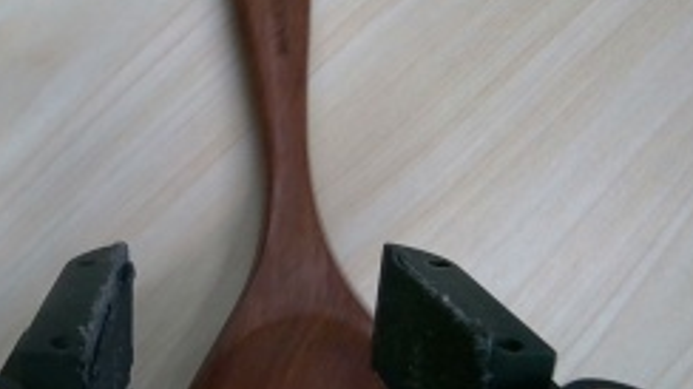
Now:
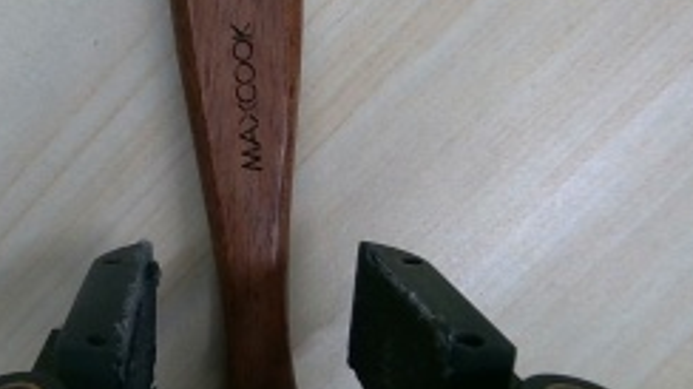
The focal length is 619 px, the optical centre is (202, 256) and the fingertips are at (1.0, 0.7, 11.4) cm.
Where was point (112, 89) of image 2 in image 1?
[182, 21]
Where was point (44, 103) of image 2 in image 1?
[135, 28]
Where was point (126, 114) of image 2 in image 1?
[191, 39]
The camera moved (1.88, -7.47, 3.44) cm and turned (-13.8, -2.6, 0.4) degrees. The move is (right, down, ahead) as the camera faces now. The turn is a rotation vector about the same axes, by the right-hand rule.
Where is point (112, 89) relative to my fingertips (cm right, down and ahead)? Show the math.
Same point in image 1: (182, 21)
Lens distortion: small
Without the rotation = (182, 21) rotated by (13.8, 2.6, -0.4) degrees = (207, -171)
Shift in y = -171 - 89 = -260 px
Pixels from centre = -171 - 256 = -427 px
Depth = (focal length * move down - pixels from centre * move ahead) / shift = (619 * (-7.47) - (-427) * 3.44) / (-260) = (-4623.93 - (-1468.88)) / (-260) = -3155.05 / (-260) = 12.1 cm
Right of the camera = (x - centre x) * depth / focal length = (112 - 202) * 12.1 / 619 = -1.8 cm
Down from the camera = (y - centre y) * depth / focal length = (89 - 256) * 12.1 / 619 = -3.3 cm
Offset = (right, down, depth) - fingertips = (-1.8, -3.3, 12.1) - (1.0, 0.7, 11.4) = (-2.8, -4.0, 0.7) cm
Between the fingers? no
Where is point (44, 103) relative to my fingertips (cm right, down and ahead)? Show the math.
Same point in image 1: (135, 28)
Lens distortion: small
Without the rotation = (135, 28) rotated by (13.8, 2.6, -0.4) degrees = (154, -160)
Shift in y = -160 - 103 = -263 px
Pixels from centre = -160 - 256 = -416 px
Depth = (focal length * move down - pixels from centre * move ahead) / shift = (619 * (-7.47) - (-416) * 3.44) / (-263) = (-4623.93 - (-1431.04)) / (-263) = -3192.89 / (-263) = 12.1 cm
Right of the camera = (x - centre x) * depth / focal length = (44 - 202) * 12.1 / 619 = -3.1 cm
Down from the camera = (y - centre y) * depth / focal length = (103 - 256) * 12.1 / 619 = -3.0 cm
Offset = (right, down, depth) - fingertips = (-3.1, -3.0, 12.1) - (1.0, 0.7, 11.4) = (-4.1, -3.7, 0.7) cm
Between the fingers? no
